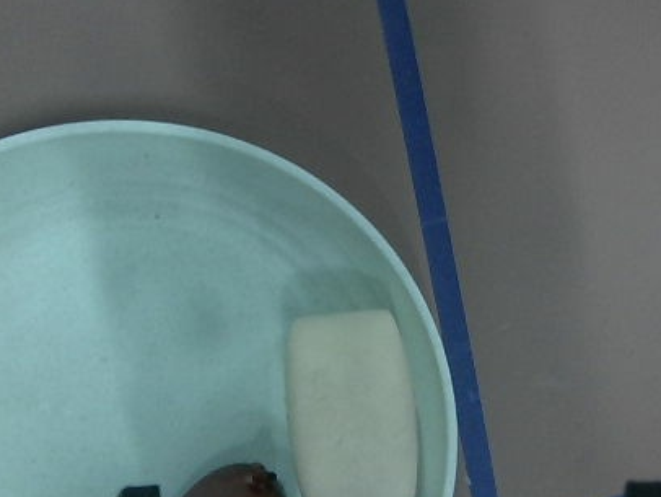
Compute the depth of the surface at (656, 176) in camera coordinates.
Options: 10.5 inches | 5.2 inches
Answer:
10.5 inches
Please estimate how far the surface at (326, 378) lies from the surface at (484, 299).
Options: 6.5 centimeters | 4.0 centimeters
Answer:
6.5 centimeters
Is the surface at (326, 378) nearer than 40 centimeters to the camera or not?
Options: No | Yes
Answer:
Yes
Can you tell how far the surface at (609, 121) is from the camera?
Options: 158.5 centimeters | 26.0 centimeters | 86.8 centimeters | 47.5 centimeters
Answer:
26.0 centimeters
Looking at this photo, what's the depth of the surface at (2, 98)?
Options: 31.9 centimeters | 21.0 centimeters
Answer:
21.0 centimeters
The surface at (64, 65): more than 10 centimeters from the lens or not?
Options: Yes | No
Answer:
Yes
